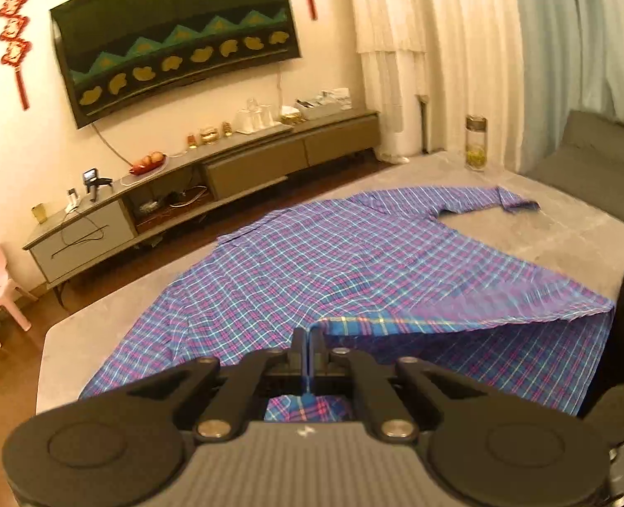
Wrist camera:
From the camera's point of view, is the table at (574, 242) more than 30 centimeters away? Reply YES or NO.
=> YES
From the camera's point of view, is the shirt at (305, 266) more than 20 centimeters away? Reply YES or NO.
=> YES
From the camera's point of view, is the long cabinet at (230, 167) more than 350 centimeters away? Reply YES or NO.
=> NO
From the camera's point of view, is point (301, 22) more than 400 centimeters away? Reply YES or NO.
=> NO
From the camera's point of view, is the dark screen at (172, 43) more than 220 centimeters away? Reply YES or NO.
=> NO
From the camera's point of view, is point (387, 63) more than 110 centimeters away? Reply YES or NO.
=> YES
